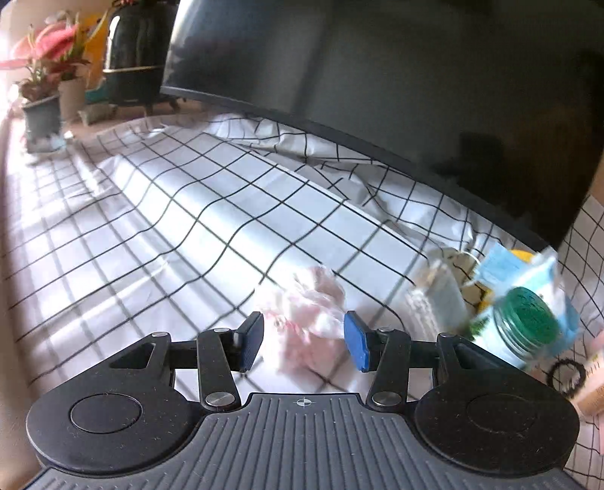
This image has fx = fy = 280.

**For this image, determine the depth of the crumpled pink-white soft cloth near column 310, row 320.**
17.1 cm

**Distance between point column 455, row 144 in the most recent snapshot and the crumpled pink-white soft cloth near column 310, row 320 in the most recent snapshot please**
24.9 cm

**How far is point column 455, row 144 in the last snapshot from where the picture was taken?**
26.5 cm

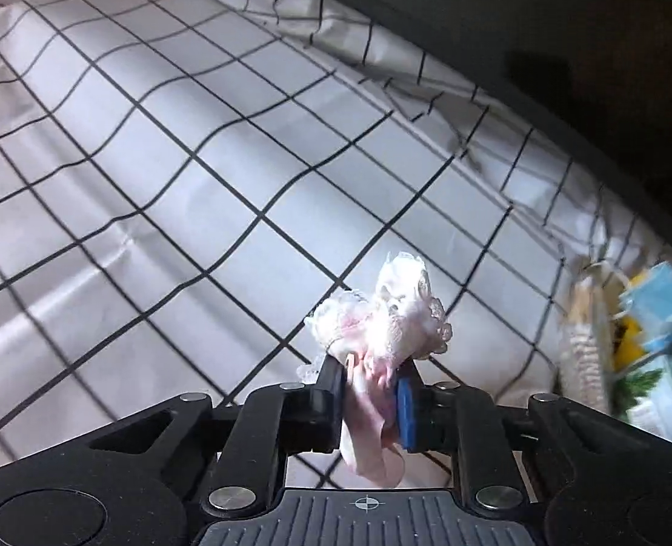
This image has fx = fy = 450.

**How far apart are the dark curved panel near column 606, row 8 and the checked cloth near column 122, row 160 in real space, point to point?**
32.1 cm

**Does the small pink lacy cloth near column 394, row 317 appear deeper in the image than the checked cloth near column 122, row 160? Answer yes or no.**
no

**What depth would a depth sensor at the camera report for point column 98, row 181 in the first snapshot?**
30.4 cm

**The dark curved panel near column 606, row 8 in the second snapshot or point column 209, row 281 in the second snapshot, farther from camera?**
the dark curved panel near column 606, row 8 in the second snapshot

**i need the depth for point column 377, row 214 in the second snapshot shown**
22.0 cm

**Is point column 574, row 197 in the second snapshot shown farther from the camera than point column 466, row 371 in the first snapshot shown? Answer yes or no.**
yes

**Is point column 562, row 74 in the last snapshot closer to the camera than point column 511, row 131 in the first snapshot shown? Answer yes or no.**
no

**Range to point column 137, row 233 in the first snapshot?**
26.0 cm

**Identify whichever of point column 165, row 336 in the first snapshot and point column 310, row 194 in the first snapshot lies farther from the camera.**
point column 310, row 194 in the first snapshot

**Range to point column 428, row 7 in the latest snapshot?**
29.2 cm

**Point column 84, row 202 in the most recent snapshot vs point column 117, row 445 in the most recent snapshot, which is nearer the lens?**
point column 117, row 445 in the most recent snapshot

